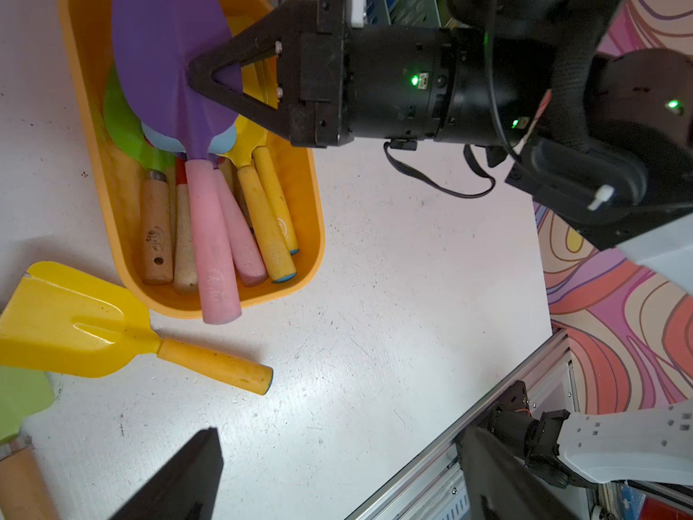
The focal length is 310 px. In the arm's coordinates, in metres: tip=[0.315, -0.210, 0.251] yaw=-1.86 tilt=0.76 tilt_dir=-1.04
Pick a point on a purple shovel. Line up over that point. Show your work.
Purple shovel: pixel (164, 31)
Where the gripper would land: (204, 343)
Offset right in the image ≈ -0.044 m
Offset up in the image ≈ 0.199 m
Image right, in the arm's axes = (cos(yaw), sin(yaw)) = (cos(-1.86), sin(-1.86)) = (-0.285, -0.958)
Image up, in the arm's axes = (-sin(yaw), cos(yaw)) = (0.958, -0.285)
Move = offset right * image right + offset up * image up = -0.044 * (-0.285, -0.958) + 0.199 * (0.958, -0.285) = (0.203, -0.015) m
Target = tip + move = (0.315, -0.210) + (0.203, -0.015) = (0.518, -0.225) m
Distance to move = sqrt(0.203^2 + (-0.015)^2) = 0.204 m
Lined up before moving (within 0.02 m)? 0.204 >= 0.02, so no
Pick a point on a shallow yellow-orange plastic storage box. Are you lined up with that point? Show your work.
Shallow yellow-orange plastic storage box: pixel (161, 297)
Where the gripper would land: (204, 343)
Offset right in the image ≈ -0.039 m
Offset up in the image ≈ 0.041 m
Image right, in the arm's axes = (cos(yaw), sin(yaw)) = (cos(-1.86), sin(-1.86)) = (-0.285, -0.958)
Image up, in the arm's axes = (-sin(yaw), cos(yaw)) = (0.958, -0.285)
Move = offset right * image right + offset up * image up = -0.039 * (-0.285, -0.958) + 0.041 * (0.958, -0.285) = (0.050, 0.026) m
Target = tip + move = (0.315, -0.210) + (0.050, 0.026) = (0.365, -0.184) m
Distance to move = sqrt(0.050^2 + 0.026^2) = 0.056 m
Lined up (within 0.02 m)? 0.056 >= 0.02, so no
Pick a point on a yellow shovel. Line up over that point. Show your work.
Yellow shovel: pixel (75, 324)
Where the gripper would land: (204, 343)
Offset right in the image ≈ -0.094 m
Offset up in the image ≈ 0.023 m
Image right, in the arm's axes = (cos(yaw), sin(yaw)) = (cos(-1.86), sin(-1.86)) = (-0.285, -0.958)
Image up, in the arm's axes = (-sin(yaw), cos(yaw)) = (0.958, -0.285)
Move = offset right * image right + offset up * image up = -0.094 * (-0.285, -0.958) + 0.023 * (0.958, -0.285) = (0.049, 0.083) m
Target = tip + move = (0.315, -0.210) + (0.049, 0.083) = (0.364, -0.127) m
Distance to move = sqrt(0.049^2 + 0.083^2) = 0.096 m
Lined up before moving (within 0.02 m)? 0.096 >= 0.02, so no
